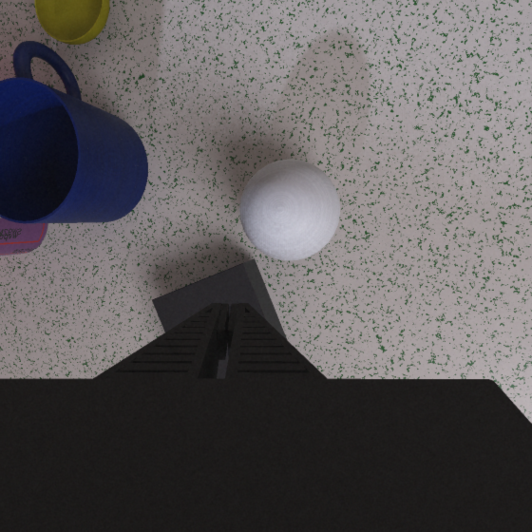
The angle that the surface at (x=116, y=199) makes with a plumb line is 0 degrees.
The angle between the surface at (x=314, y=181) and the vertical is 39 degrees.
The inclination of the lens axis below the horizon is 75 degrees.
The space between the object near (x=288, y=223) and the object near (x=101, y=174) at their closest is 9 cm.
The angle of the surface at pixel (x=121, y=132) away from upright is 1 degree.
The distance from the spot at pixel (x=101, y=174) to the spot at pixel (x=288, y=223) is 13 cm.
